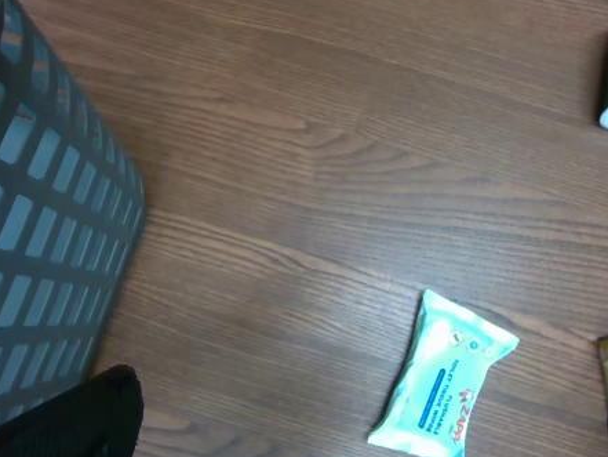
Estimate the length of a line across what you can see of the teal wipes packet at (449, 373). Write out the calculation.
Real span ≈ 12.3 cm
Edge pixels: (418, 454), (473, 313)
Apparent span = √((473 - 418)² + (454 - 313)²) = 151 px
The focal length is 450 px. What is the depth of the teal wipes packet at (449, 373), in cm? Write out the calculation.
Depth = focal length · real span / apparent span = 450 · 12.3 / 151 = 36.7 cm
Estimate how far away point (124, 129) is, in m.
0.413
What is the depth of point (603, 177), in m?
0.447
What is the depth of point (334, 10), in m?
0.459
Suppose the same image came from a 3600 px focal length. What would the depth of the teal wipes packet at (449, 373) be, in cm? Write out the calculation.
Depth = focal length · real span / apparent span = 3600 · 12.3 / 151 = 293.2 cm
